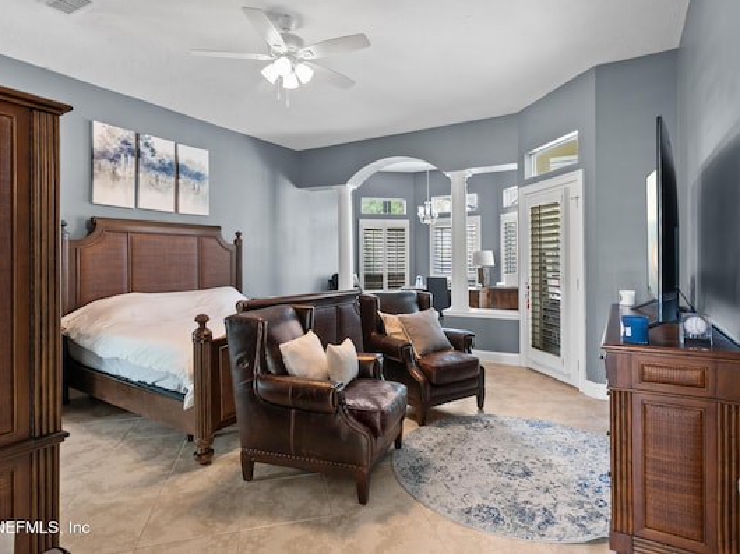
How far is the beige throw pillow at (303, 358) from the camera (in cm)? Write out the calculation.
Edge pixels: (308, 330), (308, 379)
Actual span ≈ 29.8 cm
Span in the image = 379 - 330 = 49 px
Focal length ≈ 420 px
Depth = focal length × actual span / span in the image = 420 × 29.8 / 49 = 255.4 cm
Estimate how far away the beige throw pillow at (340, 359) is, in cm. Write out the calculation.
Edge pixels: (346, 338), (346, 385)
Actual span ≈ 29.9 cm
Span in the image = 385 - 338 = 47 px
Depth = focal length × actual span / span in the image = 420 × 29.9 / 47 = 267.2 cm
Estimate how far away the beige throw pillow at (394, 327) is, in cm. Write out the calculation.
Edge pixels: (378, 312), (406, 342)
Actual span ≈ 36.0 cm
Span in the image = √((406 - 378)² + (342 - 312)²) = 41 px
Depth = focal length × actual span / span in the image = 420 × 36.0 / 41 = 368.8 cm
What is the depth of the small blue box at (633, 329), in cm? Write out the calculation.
Edge pixels: (635, 314), (635, 344)
Actual span ≈ 12.0 cm
Span in the image = 344 - 314 = 30 px
Depth = focal length × actual span / span in the image = 420 × 12.0 / 30 = 168.0 cm
